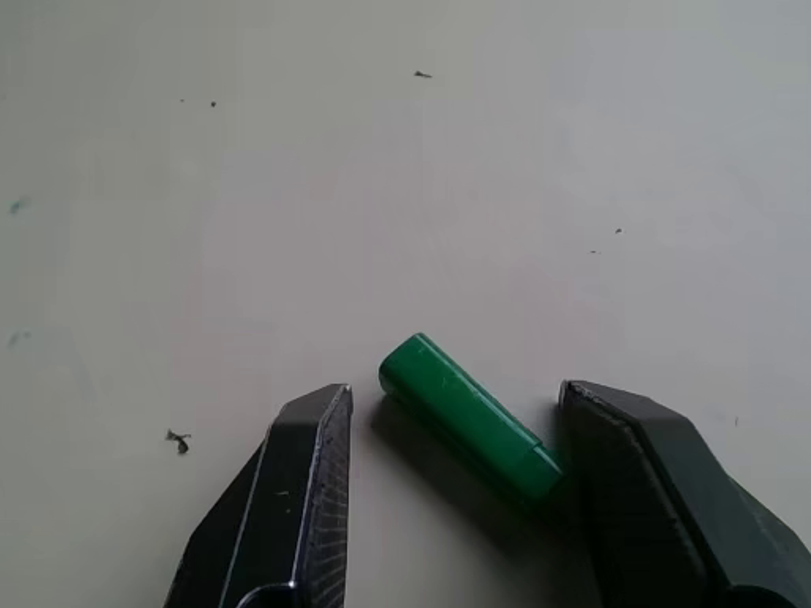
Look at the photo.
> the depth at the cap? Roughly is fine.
roughly 96 mm
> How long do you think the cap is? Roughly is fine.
roughly 32 mm
